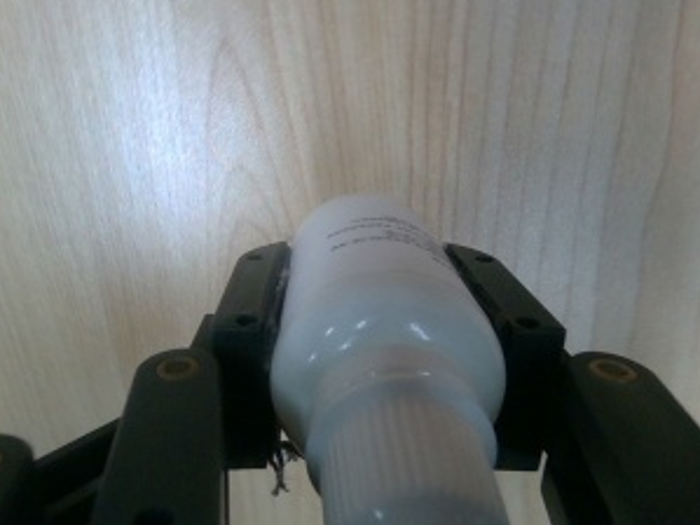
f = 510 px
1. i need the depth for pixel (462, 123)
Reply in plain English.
I'd estimate 5.3 in.
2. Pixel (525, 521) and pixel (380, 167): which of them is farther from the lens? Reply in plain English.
The more distant is pixel (525, 521).
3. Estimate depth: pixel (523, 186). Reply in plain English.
I'd say 5.6 in.
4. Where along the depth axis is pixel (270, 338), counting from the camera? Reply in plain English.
It's about 3.2 in away.
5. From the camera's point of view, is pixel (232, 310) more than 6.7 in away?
no
